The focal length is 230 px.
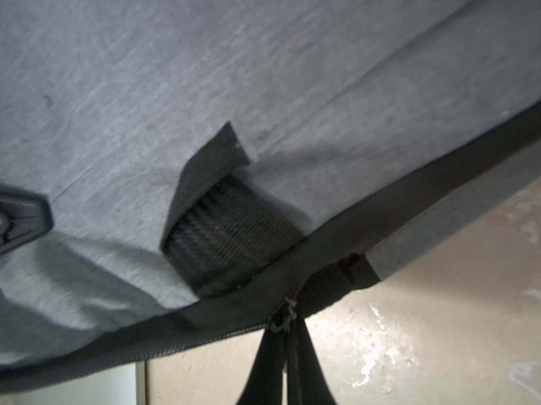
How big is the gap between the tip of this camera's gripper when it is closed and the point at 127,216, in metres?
0.081

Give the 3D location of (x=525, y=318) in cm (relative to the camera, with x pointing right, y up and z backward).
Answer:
(12.4, -5.2, -10.2)

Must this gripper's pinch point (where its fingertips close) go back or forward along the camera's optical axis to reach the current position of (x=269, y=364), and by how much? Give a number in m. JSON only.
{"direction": "back", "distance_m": 0.024}

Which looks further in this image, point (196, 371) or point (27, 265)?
point (196, 371)

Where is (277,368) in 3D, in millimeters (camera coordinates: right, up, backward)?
(2, -48, -71)

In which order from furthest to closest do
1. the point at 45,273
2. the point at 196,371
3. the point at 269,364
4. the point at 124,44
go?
1. the point at 196,371
2. the point at 45,273
3. the point at 124,44
4. the point at 269,364

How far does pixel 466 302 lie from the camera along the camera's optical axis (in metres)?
0.111

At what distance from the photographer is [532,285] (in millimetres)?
100

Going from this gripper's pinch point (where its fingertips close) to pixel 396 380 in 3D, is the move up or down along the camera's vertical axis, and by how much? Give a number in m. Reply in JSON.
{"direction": "down", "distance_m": 0.046}

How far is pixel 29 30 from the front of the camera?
102 mm

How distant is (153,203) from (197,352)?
0.144 m

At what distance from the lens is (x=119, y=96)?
0.315 ft

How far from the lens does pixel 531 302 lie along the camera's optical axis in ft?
0.329

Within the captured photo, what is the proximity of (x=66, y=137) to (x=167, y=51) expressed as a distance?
0.060 m

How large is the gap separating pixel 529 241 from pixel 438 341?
6.5 centimetres

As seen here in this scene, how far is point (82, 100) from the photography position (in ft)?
0.333

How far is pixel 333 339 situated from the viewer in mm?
141

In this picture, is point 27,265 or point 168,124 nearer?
point 168,124

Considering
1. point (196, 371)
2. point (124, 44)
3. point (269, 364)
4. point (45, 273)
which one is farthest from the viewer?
point (196, 371)

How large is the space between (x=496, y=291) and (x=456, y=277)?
18 mm

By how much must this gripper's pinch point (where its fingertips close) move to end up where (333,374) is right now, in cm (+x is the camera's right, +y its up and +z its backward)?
(3.3, -5.2, -4.7)

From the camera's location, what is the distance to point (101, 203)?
103 mm

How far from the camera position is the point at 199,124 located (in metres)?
0.087

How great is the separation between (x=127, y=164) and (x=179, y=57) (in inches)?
1.78

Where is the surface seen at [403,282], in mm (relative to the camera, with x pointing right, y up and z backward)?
(75, -42, -123)

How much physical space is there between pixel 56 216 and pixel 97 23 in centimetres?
7.9

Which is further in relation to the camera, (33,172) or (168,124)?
(33,172)
